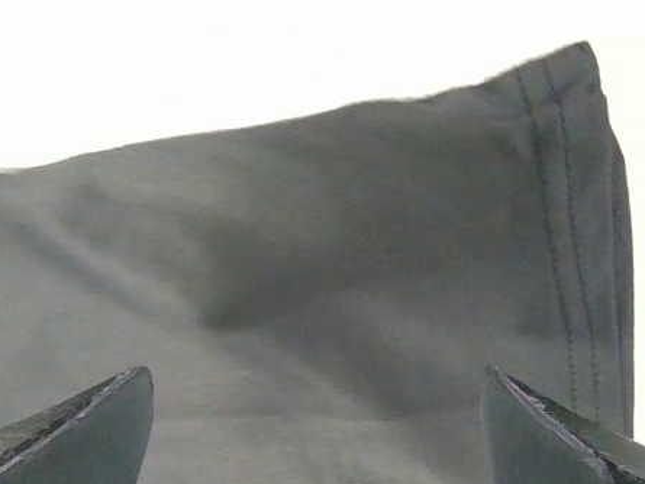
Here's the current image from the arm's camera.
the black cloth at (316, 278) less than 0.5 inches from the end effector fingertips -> no
